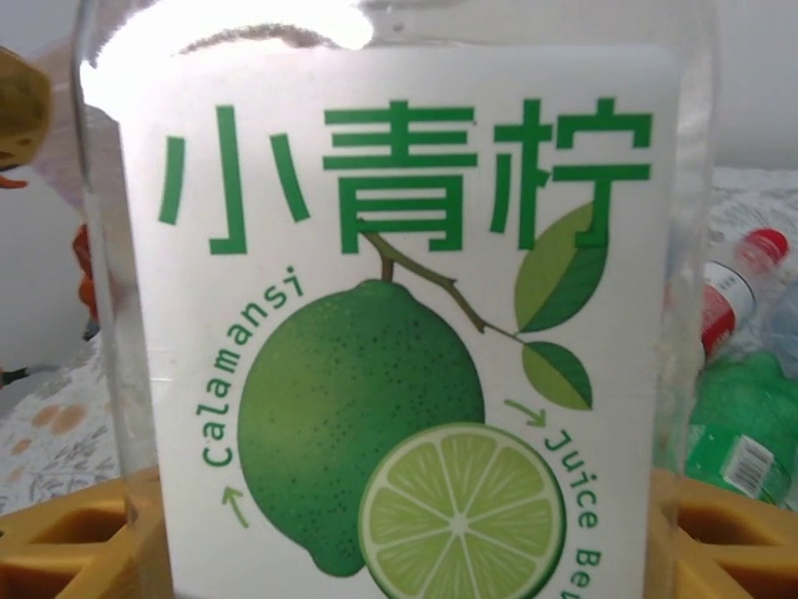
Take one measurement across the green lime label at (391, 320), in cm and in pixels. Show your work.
Actual size ≈ 5.4 cm
Edge pixels: (145, 320), (658, 320)
Apparent size = 658 − 145 = 513 px
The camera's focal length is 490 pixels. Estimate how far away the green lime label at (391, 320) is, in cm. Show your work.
Depth = focal length × actual size ÷ apparent size = 490 × 5.4 ÷ 513 = 5.2 cm
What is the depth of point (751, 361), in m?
0.314
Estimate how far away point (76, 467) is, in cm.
48.9
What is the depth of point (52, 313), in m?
0.675
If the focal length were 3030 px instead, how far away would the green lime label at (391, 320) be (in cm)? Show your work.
Depth = focal length × actual size ÷ apparent size = 3030 × 5.4 ÷ 513 = 31.9 cm
